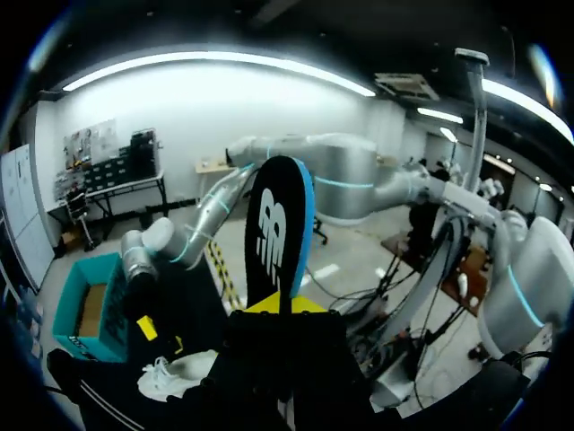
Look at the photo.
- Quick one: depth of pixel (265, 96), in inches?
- 106.4 in
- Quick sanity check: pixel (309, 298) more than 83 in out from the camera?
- no
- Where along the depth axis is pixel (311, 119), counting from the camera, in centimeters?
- 331.9 cm
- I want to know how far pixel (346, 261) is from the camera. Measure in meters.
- 2.057 m
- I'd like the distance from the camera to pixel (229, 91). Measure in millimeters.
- 2381 mm
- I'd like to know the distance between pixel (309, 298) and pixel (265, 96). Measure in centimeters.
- 306.0 cm
